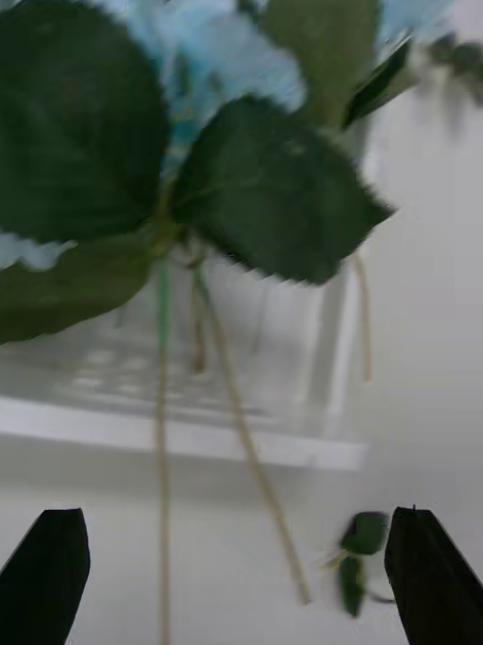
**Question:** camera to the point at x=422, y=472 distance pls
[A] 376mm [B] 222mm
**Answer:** [A] 376mm

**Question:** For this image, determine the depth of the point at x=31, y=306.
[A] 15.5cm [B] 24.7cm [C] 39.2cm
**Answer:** [B] 24.7cm

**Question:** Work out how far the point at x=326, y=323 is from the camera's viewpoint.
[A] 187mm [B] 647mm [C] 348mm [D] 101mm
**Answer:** [C] 348mm

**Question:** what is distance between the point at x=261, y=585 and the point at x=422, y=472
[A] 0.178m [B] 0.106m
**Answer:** [A] 0.178m

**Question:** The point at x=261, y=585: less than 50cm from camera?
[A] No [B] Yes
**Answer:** [B] Yes

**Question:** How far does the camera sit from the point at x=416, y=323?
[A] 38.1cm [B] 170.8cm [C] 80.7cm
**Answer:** [A] 38.1cm

